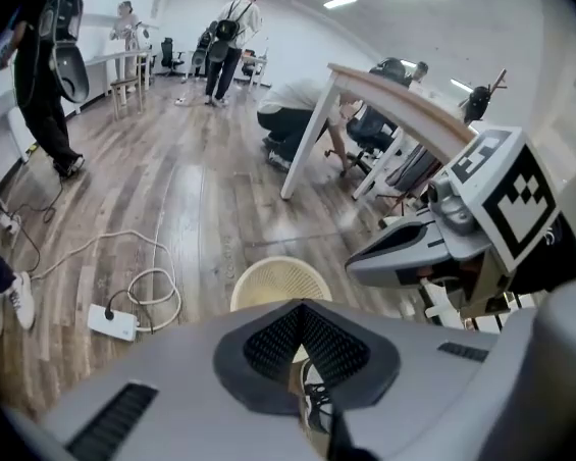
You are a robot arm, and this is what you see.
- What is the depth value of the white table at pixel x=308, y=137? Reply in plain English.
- The distance from the camera to the white table at pixel x=308, y=137 comes out to 26.0 in.
